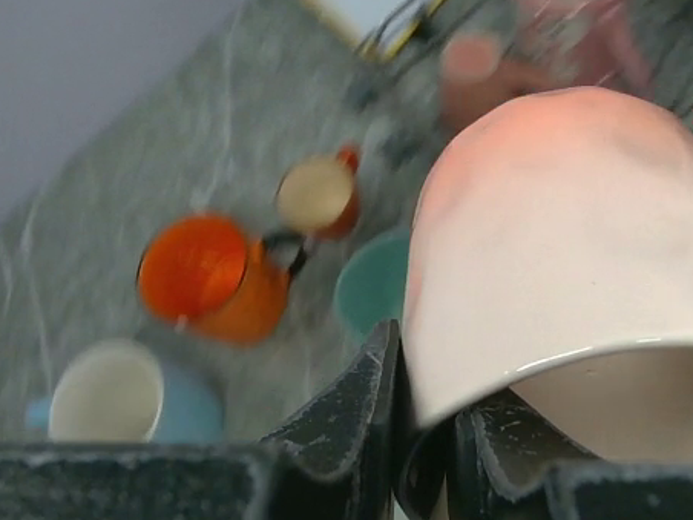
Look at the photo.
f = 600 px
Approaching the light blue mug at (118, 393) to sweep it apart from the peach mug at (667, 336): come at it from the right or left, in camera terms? Right
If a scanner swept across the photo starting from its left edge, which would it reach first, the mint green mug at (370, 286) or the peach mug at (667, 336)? The mint green mug
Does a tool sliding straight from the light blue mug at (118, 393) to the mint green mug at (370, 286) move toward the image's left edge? No
